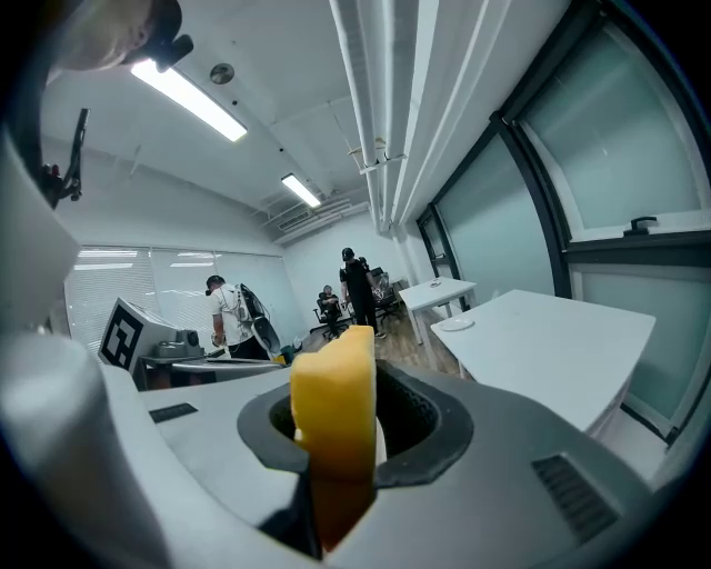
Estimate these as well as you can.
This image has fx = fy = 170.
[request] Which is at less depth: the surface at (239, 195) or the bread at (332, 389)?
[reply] the bread at (332, 389)
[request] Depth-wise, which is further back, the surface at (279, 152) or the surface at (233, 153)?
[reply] the surface at (279, 152)
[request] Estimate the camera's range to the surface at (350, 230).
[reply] roughly 14.4 feet
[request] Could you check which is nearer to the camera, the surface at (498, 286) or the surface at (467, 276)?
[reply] the surface at (498, 286)
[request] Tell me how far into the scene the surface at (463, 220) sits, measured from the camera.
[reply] roughly 5.3 feet
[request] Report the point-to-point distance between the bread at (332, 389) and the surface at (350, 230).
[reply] roughly 15.0 feet
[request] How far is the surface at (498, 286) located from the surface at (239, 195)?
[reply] roughly 14.6 feet
